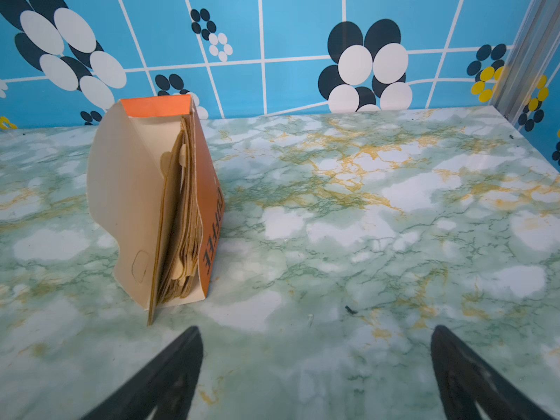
Tell me the distance from the camera to point <380, 301>. In inches, please.
=> 6.8 inches.
Is point <164, 339> at a shallower depth than point <43, 288>? Return a boolean.
=> True
Estimate the distance from the camera to point <371, 231>. In inches, please.
=> 8.5 inches.
Estimate the distance from the camera to point <277, 41>. In inches, please.
=> 14.5 inches.
I'd like the distance from the camera to point <387, 176>. In inches, please.
=> 10.2 inches.
How far from the camera would you say point <462, 315> is (inches)?
=> 6.0 inches.
